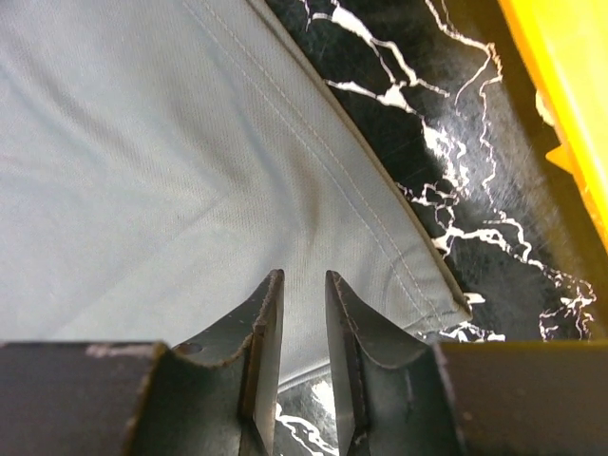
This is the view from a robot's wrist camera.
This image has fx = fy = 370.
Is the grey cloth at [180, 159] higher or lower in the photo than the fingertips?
Higher

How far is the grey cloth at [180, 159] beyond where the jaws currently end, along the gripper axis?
Around 5.6 centimetres

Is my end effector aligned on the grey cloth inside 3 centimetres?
No

